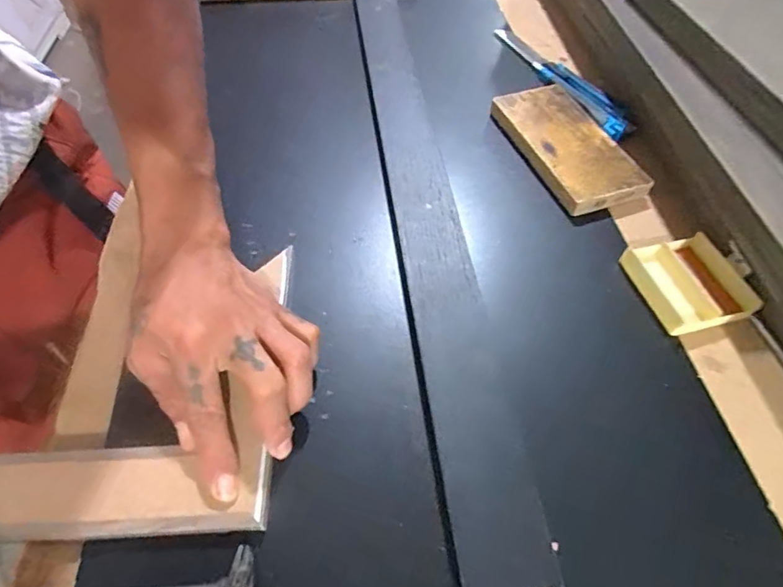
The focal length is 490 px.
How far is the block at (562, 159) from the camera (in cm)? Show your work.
Edge pixels: (505, 94), (618, 206)
Physical size ≈ 14.8 cm
Size in the image = sqrt((618 - 505)^2 + (206 - 94)^2) = 159 px
Distance from the camera = focal length * physical size / size in the image = 490 * 14.8 / 159 = 45.6 cm
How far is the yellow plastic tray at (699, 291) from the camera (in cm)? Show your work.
Edge pixels: (620, 257), (761, 307)
Physical size ≈ 11.1 cm
Size in the image = sqrt((761 - 620)^2 + (307 - 257)^2) = 150 px
Distance from the camera = focal length * physical size / size in the image = 490 * 11.1 / 150 = 36.3 cm
